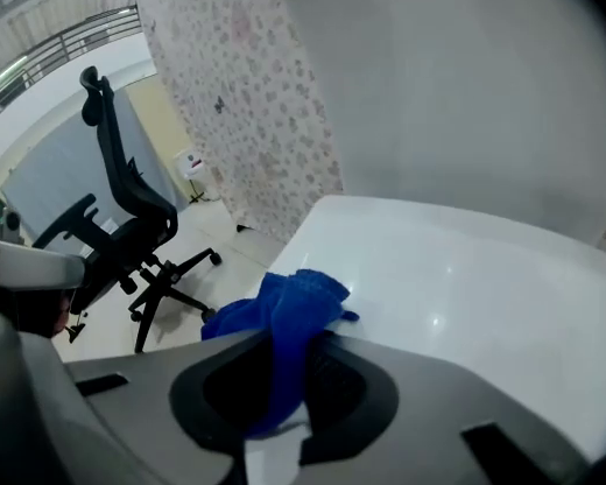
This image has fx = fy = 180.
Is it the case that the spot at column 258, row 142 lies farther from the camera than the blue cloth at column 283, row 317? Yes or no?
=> yes
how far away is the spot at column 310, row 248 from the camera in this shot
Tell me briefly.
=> About 6.7 inches.
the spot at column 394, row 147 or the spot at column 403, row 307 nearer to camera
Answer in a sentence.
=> That would be the spot at column 403, row 307.
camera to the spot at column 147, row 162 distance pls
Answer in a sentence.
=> The camera is 59.3 inches from the spot at column 147, row 162.
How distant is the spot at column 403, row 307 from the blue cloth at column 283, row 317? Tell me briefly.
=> ~3.1 inches
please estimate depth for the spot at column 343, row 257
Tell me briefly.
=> Roughly 5.9 inches.
